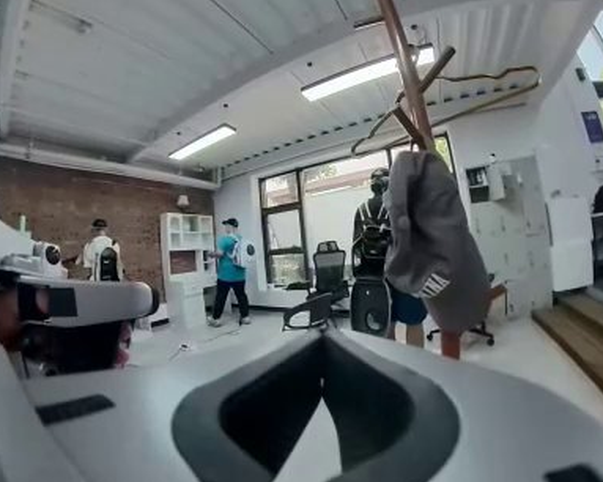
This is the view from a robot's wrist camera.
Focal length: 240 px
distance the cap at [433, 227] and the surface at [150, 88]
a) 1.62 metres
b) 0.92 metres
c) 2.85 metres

c) 2.85 metres

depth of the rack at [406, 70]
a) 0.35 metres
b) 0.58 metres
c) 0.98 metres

a) 0.35 metres

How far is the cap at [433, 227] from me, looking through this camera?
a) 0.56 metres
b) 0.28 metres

b) 0.28 metres

